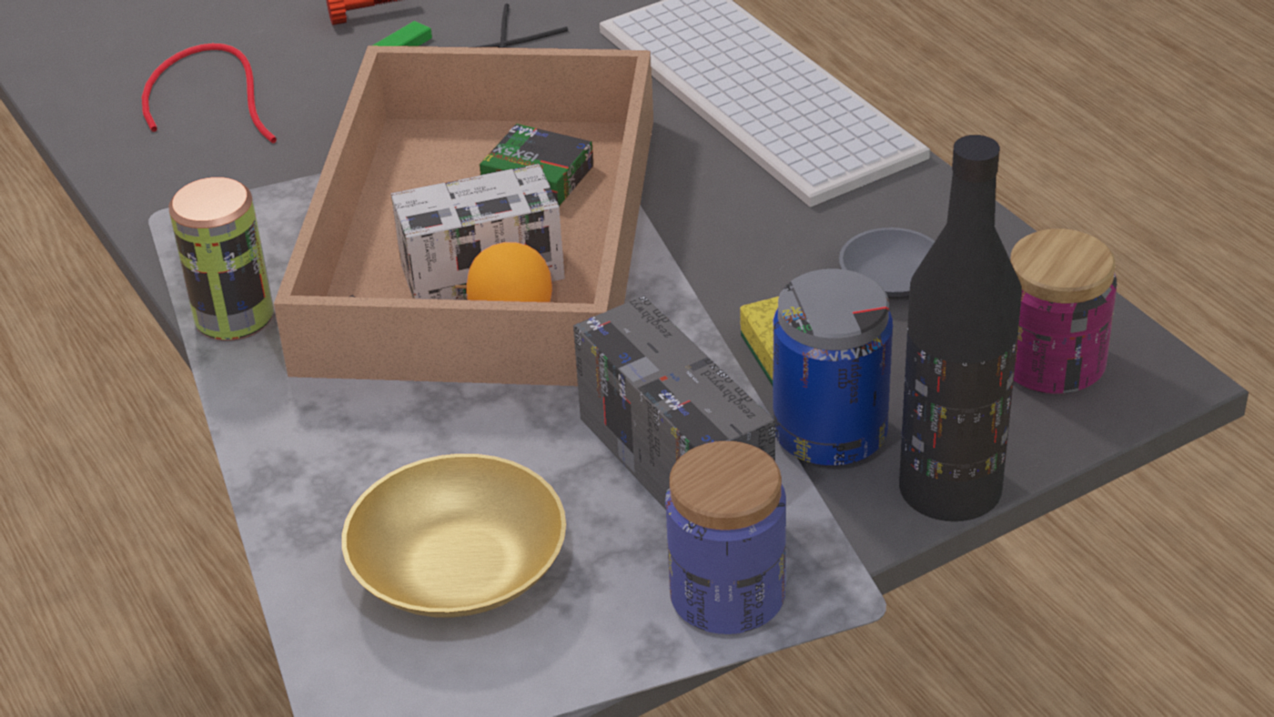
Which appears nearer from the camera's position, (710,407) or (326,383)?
(710,407)

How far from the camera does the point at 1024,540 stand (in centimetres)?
276.0

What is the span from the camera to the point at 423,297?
1.714m

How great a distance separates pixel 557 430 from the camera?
1603 mm

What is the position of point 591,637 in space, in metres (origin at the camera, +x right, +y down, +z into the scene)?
(-0.032, 0.193, 1.437)

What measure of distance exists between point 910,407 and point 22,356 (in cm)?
201.3

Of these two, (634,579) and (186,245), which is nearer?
(634,579)

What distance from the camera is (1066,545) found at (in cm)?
274.9

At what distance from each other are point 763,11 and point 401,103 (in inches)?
78.48

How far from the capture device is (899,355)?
165.8 cm

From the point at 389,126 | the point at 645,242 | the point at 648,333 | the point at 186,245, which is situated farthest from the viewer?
the point at 389,126

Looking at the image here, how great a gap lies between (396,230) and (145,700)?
3.602ft

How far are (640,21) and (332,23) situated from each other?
1.012 feet

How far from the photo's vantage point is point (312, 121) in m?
1.954

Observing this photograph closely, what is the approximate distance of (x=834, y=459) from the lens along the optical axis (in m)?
1.548

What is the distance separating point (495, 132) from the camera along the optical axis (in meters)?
1.919

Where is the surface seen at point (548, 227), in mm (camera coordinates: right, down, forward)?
(-73, -107, 1706)
